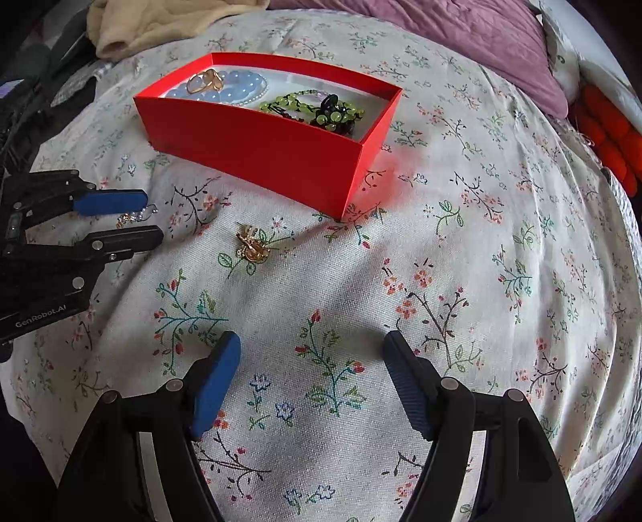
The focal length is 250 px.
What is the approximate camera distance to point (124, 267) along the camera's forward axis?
0.403 feet

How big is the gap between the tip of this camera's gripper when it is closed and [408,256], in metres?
0.07

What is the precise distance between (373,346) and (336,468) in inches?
2.63

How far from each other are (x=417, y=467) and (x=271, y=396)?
3.49 inches

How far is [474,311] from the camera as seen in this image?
0.13 metres

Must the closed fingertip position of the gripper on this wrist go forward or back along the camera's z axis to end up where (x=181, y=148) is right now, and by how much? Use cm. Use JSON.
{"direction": "forward", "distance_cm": 2.0}

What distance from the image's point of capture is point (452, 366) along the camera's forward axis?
116 millimetres

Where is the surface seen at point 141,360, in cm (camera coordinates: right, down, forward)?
(-9.4, 4.8, 10.3)

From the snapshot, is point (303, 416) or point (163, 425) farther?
point (303, 416)

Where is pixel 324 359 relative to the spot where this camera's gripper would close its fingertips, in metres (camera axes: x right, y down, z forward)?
(0.004, 0.006, -0.013)

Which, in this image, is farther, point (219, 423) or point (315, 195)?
point (315, 195)

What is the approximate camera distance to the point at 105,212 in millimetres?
119

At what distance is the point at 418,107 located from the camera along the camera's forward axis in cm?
20.7

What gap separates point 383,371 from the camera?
0.12 metres

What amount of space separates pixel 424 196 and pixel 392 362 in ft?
0.38

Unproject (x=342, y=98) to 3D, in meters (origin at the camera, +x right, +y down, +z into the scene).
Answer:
(0.020, -0.124, 0.145)

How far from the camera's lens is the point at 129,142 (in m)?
0.16

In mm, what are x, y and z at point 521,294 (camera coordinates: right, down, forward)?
(153, 17, 135)

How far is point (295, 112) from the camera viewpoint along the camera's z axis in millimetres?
135

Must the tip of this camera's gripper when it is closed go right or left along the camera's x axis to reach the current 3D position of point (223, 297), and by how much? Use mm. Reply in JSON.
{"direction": "left", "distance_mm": 49}

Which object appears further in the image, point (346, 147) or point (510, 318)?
point (510, 318)

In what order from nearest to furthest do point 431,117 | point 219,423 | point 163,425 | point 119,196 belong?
point 163,425
point 219,423
point 119,196
point 431,117

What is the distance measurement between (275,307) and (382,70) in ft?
1.05

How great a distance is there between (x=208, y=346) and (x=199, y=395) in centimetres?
4.8

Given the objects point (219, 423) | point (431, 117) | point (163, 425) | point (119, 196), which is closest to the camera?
point (163, 425)

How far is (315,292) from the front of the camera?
0.418 feet

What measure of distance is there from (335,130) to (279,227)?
2.59 inches
